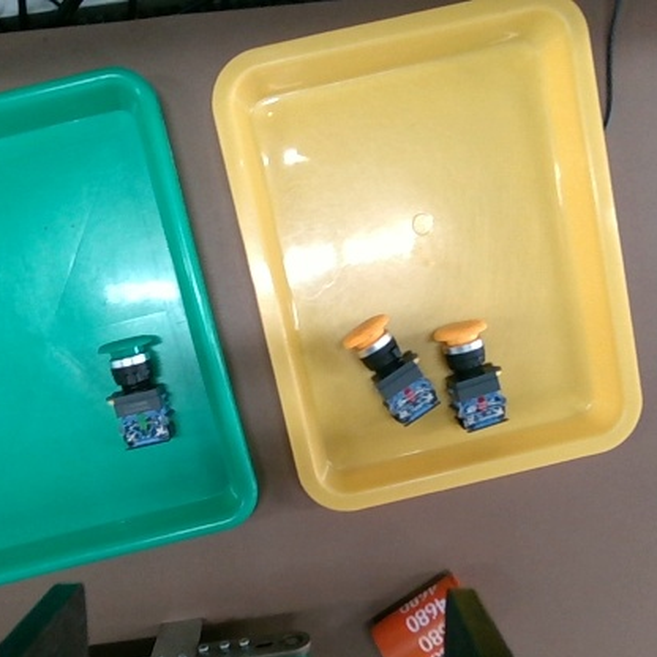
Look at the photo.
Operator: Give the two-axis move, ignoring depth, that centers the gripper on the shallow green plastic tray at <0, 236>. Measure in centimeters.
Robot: Left 21 centimetres, up 13 centimetres.
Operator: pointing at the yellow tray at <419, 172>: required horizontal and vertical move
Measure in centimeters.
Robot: Right 9 centimetres, up 18 centimetres.
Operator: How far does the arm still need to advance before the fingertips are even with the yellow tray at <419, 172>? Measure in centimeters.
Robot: Approximately 31 centimetres.
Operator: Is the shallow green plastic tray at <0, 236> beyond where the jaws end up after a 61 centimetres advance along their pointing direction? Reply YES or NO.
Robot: NO.
